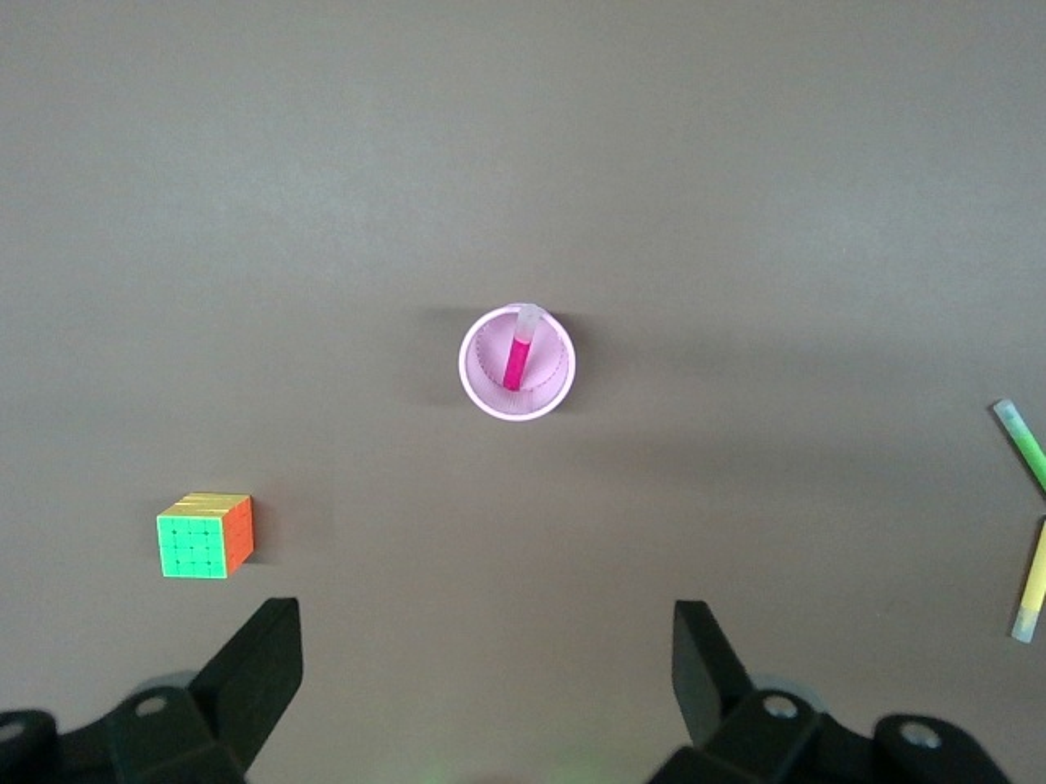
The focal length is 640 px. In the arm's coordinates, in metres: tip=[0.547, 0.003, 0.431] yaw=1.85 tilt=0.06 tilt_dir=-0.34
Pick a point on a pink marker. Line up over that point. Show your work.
Pink marker: at (528, 317)
Going straight down, the gripper lands at: (529, 419)
Error right in the picture ≈ 0.002 m
Error up in the picture ≈ 0.080 m
Picture right, in the arm's axes = (cos(yaw), sin(yaw)) = (cos(1.85), sin(1.85)) = (-0.276, 0.961)
Picture up, in the arm's axes = (-sin(yaw), cos(yaw)) = (-0.961, -0.276)
Move = error right · picture right + error up · picture up = 0.002 · (-0.276, 0.961) + 0.080 · (-0.961, -0.276) = (-0.077, -0.020) m
Target = tip + move = (0.547, 0.003) + (-0.077, -0.020) = (0.470, -0.017) m
Length of the move = √((-0.077)² + (-0.020)²) = 0.080 m
Lined up before moving (within 0.02 m)? 0.080 ≥ 0.02, so no
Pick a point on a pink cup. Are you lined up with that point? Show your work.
Pink cup: at (546, 396)
Going straight down, the gripper lands at: (529, 419)
Error right in the picture ≈ 0.013 m
Error up in the picture ≈ 0.014 m
Picture right, in the arm's axes = (cos(yaw), sin(yaw)) = (cos(1.85), sin(1.85)) = (-0.276, 0.961)
Picture up, in the arm's axes = (-sin(yaw), cos(yaw)) = (-0.961, -0.276)
Move = error right · picture right + error up · picture up = 0.013 · (-0.276, 0.961) + 0.014 · (-0.961, -0.276) = (-0.017, 0.009) m
Target = tip + move = (0.547, 0.003) + (-0.017, 0.009) = (0.530, 0.012) m
Length of the move = √((-0.017)² + 0.009²) = 0.019 m
Lined up (within 0.02 m)? 0.019 < 0.02, so yes
